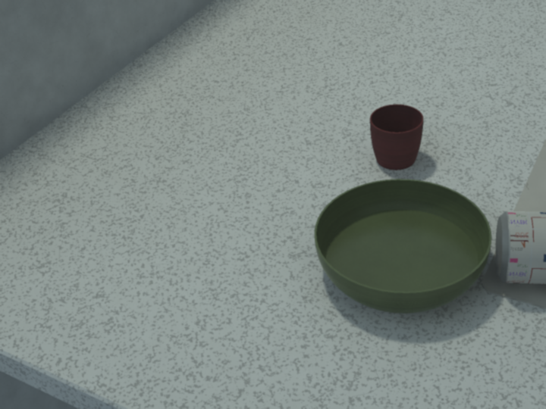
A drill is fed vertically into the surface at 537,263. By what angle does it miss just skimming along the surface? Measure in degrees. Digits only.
17

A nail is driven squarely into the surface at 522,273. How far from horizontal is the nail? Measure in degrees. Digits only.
4

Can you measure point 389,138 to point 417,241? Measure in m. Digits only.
0.109

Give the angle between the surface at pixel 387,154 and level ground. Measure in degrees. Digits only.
82

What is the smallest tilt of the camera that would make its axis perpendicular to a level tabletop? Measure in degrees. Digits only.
52

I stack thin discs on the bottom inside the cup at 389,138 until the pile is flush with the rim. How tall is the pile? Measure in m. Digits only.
0.041

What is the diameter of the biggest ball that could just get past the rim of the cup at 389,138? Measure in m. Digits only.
0.044

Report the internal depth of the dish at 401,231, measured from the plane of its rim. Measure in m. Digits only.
0.025

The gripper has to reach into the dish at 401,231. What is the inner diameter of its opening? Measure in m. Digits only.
0.130

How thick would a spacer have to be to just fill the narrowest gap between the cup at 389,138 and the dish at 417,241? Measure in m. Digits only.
0.054

